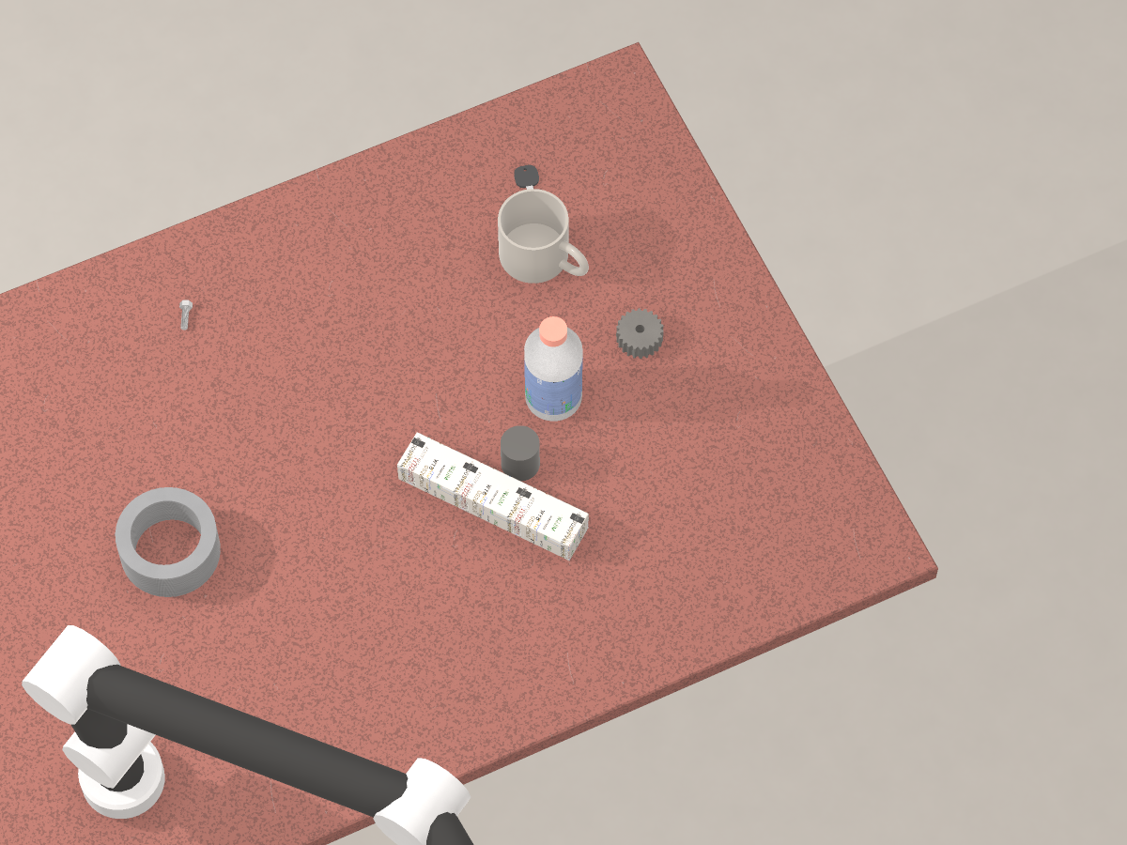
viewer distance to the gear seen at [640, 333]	3.69 m
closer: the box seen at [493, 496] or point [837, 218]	the box seen at [493, 496]
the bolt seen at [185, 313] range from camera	3.72 m
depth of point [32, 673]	3.23 m
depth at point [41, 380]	3.69 m
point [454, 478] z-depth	3.59 m
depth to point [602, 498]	3.62 m
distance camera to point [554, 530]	3.56 m
